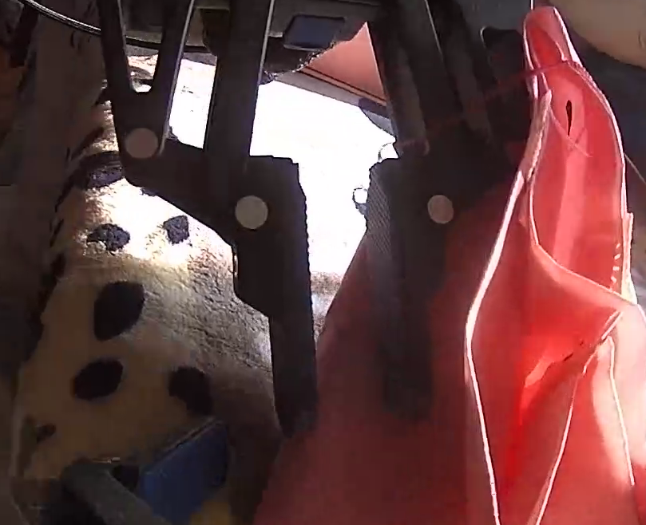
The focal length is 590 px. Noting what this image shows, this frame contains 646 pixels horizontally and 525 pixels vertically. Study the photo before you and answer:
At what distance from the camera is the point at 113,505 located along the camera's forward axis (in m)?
0.076

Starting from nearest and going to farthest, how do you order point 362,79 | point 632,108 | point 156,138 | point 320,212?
1. point 156,138
2. point 320,212
3. point 362,79
4. point 632,108

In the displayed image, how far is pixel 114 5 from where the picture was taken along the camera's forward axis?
0.122 meters

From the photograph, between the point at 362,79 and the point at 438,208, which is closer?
the point at 438,208

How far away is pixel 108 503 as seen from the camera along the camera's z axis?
2.98 inches

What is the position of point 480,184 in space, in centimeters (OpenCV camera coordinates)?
(3.6, -1.8, 13.4)

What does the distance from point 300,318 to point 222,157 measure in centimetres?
3.9

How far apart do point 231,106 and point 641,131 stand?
694 millimetres

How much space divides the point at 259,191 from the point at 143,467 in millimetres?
62

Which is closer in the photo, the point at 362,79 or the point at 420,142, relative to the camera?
the point at 420,142

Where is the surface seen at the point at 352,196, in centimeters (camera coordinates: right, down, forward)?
(1.4, -3.1, 28.0)

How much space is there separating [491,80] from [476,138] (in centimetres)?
1.9

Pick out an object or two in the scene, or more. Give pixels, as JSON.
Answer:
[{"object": "bag", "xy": [536, 347]}]

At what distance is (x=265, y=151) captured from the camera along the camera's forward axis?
0.278 meters

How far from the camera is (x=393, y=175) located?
0.135 metres

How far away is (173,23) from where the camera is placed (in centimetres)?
12.7

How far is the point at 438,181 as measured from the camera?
0.439ft

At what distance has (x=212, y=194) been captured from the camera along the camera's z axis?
0.414 feet
